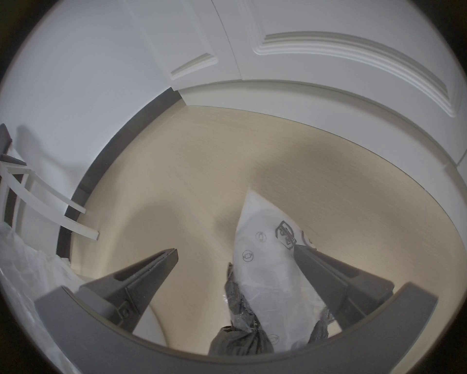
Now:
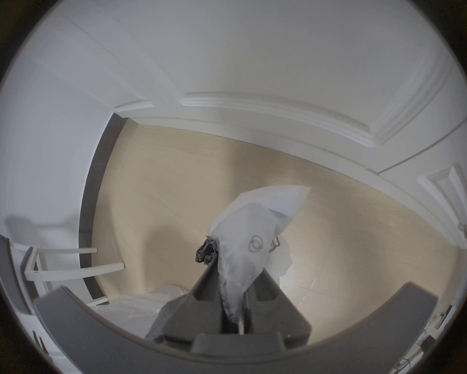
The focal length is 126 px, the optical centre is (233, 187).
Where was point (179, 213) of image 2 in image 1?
[194, 189]
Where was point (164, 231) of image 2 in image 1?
[161, 209]
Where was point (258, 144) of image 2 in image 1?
[326, 131]
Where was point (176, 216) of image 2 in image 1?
[188, 192]
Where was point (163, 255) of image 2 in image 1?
[144, 241]
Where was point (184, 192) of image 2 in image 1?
[213, 165]
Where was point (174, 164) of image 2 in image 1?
[212, 136]
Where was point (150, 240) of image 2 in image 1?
[139, 215]
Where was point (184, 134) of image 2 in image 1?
[234, 113]
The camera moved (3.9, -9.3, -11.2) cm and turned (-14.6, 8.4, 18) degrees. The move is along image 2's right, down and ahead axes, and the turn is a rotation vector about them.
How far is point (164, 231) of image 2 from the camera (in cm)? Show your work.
Match in image 1: (161, 209)
Lens distortion: too large to triangulate
Depth ≈ 32.0 cm
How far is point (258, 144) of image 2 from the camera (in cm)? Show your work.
Match in image 1: (326, 131)
Lens distortion: too large to triangulate
Depth ≈ 28.0 cm
